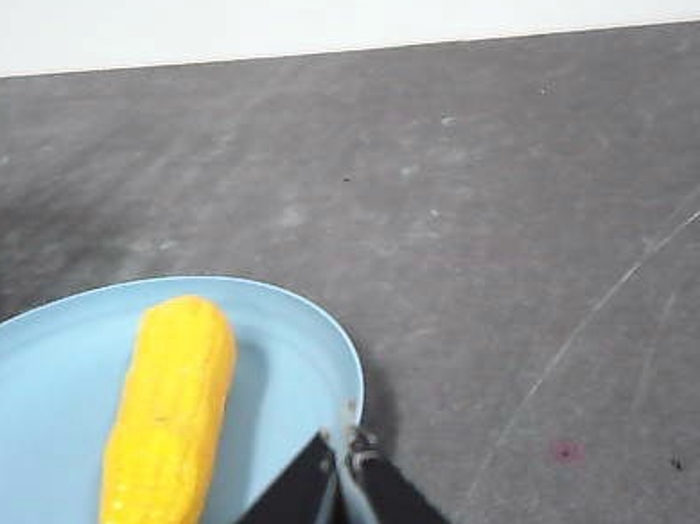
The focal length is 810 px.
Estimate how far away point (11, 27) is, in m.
0.810
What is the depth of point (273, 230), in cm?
46.9
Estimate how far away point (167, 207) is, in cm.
51.8
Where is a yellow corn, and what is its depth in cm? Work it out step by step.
Location: (169, 420)
Edges: (114, 424), (216, 446)
Size in pixels = √((216 - 114)² + (446 - 424)²) = 104 px
Real size ≈ 3.6 cm
Depth = focal length × real size / size in pixels = 810 × 3.6 / 104 = 28.0 cm
